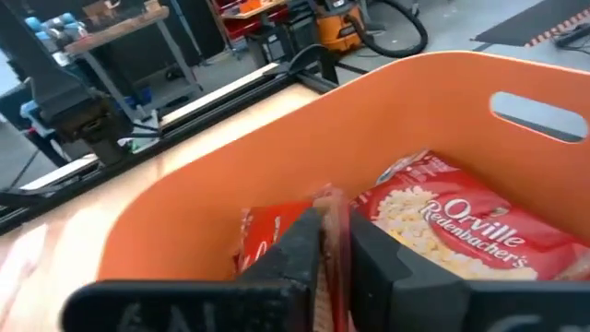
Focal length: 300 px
<question>Given the gripper's current pointing direction, how far ahead of the fingertips is the basket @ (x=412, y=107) (cm)? Leave out the unit.</question>
<answer>17.2</answer>
<question>In tool terms, how much left/right and up/down until the tool tip points at the basket (cm)?</question>
<answer>right 9.3 and up 1.2</answer>
<question>Does the TCP fall short of the red butter-popcorn packet @ (x=429, y=203) after 7 centimetres along its heading? (Y/N)</question>
<answer>Y</answer>
<question>Lateral offset, tool tip to the red butter-popcorn packet @ (x=429, y=203) (cm)?</question>
<answer>right 8.6</answer>
